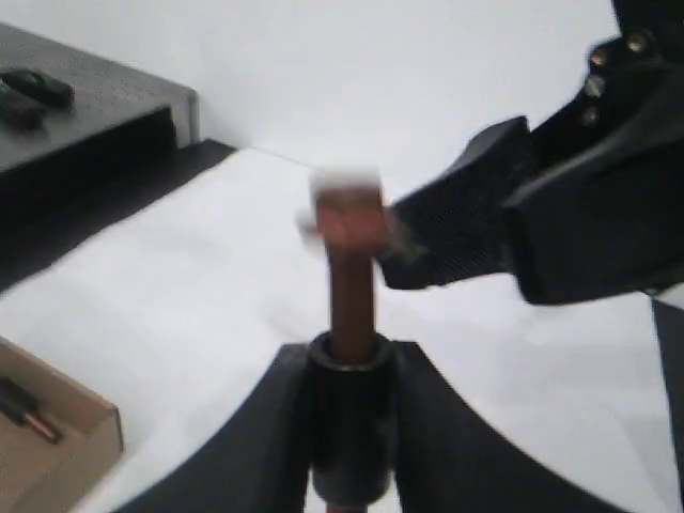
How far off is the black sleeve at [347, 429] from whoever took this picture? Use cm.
The black sleeve at [347, 429] lies at roughly 10.5 centimetres from the camera.
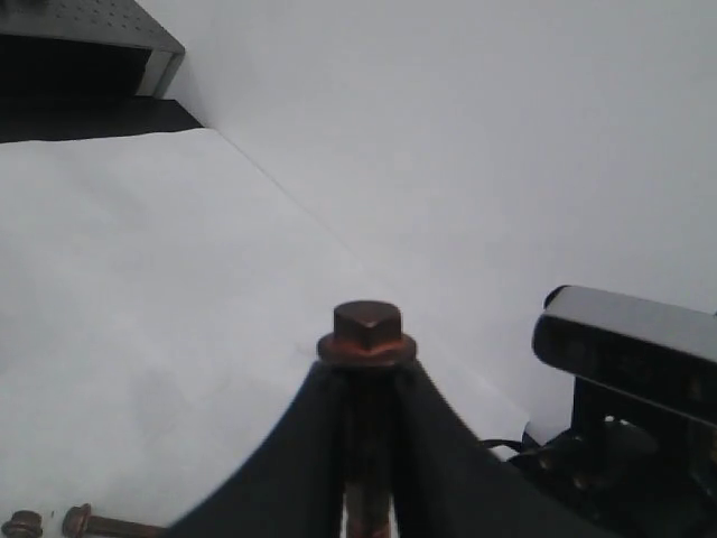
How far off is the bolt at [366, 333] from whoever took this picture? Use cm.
The bolt at [366, 333] lies at roughly 10.8 centimetres from the camera.
